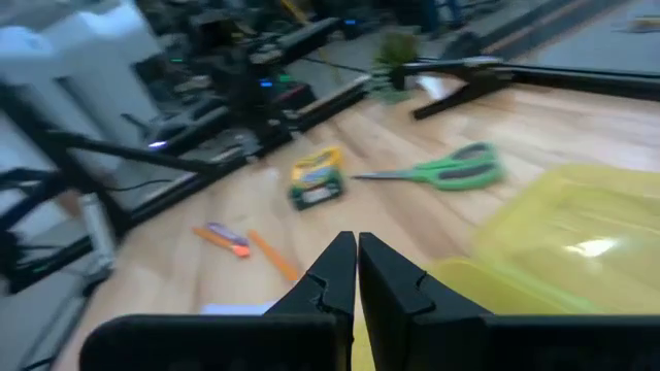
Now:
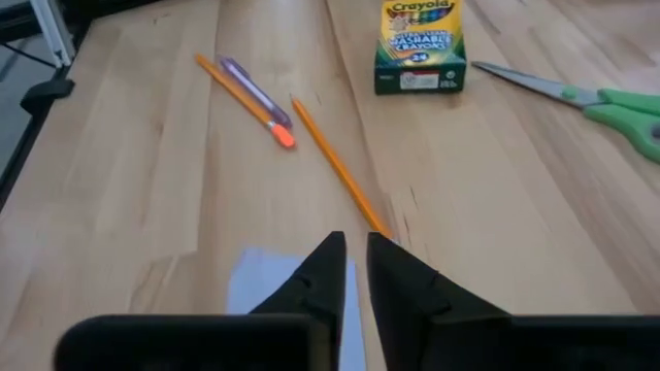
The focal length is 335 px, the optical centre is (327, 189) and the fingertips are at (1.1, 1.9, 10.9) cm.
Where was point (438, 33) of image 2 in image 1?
[324, 167]
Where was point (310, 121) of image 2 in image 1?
[258, 238]
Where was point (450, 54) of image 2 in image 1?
[330, 175]
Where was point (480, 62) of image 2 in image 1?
[355, 175]
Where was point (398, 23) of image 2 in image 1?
[304, 170]
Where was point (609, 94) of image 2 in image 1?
[416, 165]
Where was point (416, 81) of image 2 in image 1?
[315, 195]
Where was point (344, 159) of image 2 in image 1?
[278, 252]
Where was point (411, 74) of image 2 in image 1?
[311, 192]
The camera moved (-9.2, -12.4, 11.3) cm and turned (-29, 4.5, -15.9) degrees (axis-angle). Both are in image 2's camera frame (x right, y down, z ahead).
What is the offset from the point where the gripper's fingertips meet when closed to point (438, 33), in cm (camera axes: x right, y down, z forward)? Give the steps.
Match in image 1: (324, 167)
Lens distortion: small
Corrected for the turn = (324, 167) rotated by (29, -4.5, 15.9) degrees = (329, -29)
Disparity in x = 329 - 438 = -109 px
Pixels from centre = 329 - 327 = 2 px
Depth = (focal length × move right - pixels from centre × move ahead) / disparity = (335 × (-9.2) - 2 × 11.3) / (-109) = (-3082 - 22.6) / (-109) = -3104.6 / (-109) = 28.5 cm
Right of the camera = (x - centre x) × depth / focal length = (438 - 327) × 28.5 / 335 = 9.4 cm
Down from the camera = (y - centre y) × depth / focal length = (33 - 189) × 28.5 / 335 = -13.3 cm
Offset = (right, down, depth) - fingertips = (9.4, -13.3, 28.5) - (1.1, 1.9, 10.9) = (8.3, -15.2, 17.6) cm
If I closed now, would that point be between the fingertips? no
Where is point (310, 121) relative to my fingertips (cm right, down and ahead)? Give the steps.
Match in image 1: (258, 238)
Lens distortion: small
Corrected for the turn = (258, 238) rotated by (29, -4.5, 15.9) degrees = (237, 36)
Disparity in y = 36 - 121 = -85 px
Pixels from centre = 36 - 189 = -153 px
Depth = (focal length × move down - pixels from centre × move ahead) / disparity = (335 × (-12.4) - (-153) × 11.3) / (-85) = (-4154 - (-1728.9)) / (-85) = -2425.1 / (-85) = 28.5 cm
Right of the camera = (x - centre x) × depth / focal length = (310 - 327) × 28.5 / 335 = -1.4 cm
Down from the camera = (y - centre y) × depth / focal length = (121 - 189) × 28.5 / 335 = -5.8 cm
Offset = (right, down, depth) - fingertips = (-1.4, -5.8, 28.5) - (1.1, 1.9, 10.9) = (-2.5, -7.7, 17.6) cm
If I closed now, would that point be between the fingertips? no
